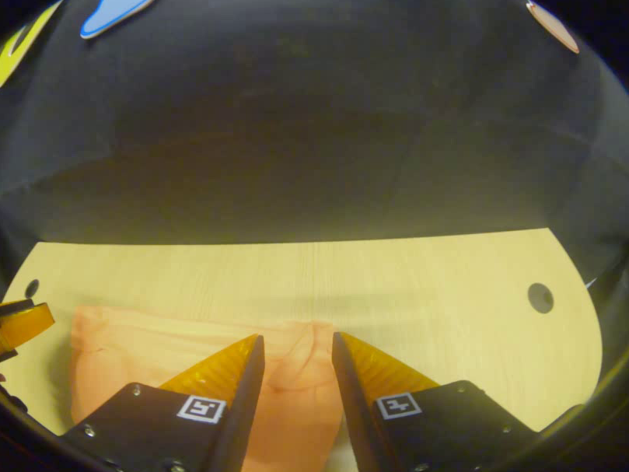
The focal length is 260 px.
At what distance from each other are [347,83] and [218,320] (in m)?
0.313

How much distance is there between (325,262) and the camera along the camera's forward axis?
32.9cm

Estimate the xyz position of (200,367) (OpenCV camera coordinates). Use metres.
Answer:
(-0.053, 0.073, 0.096)

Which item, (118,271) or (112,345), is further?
(118,271)

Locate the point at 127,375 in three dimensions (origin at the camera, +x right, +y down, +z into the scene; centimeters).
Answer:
(-20.9, 18.5, 18.2)

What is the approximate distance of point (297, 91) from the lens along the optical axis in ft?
0.611

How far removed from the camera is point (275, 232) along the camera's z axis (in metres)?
0.342

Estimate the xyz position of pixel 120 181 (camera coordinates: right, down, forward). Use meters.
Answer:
(-0.260, -0.083, 0.254)

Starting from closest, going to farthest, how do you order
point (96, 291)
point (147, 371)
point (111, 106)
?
point (111, 106)
point (147, 371)
point (96, 291)

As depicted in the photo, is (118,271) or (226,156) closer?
(226,156)

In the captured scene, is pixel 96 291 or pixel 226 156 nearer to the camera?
pixel 226 156

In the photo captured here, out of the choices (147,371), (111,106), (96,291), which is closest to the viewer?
(111,106)

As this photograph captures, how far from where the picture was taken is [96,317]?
246mm

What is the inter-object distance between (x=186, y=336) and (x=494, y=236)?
0.479 metres

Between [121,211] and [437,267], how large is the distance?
1.551 feet

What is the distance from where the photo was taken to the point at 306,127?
217 mm

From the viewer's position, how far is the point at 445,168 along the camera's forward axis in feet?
0.827

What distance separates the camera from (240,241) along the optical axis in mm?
358

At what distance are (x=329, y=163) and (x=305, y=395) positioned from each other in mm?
267

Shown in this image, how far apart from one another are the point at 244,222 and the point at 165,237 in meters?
0.149

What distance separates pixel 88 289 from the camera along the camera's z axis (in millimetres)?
286

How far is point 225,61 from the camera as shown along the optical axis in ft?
0.508

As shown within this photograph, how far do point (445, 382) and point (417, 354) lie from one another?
0.051 metres
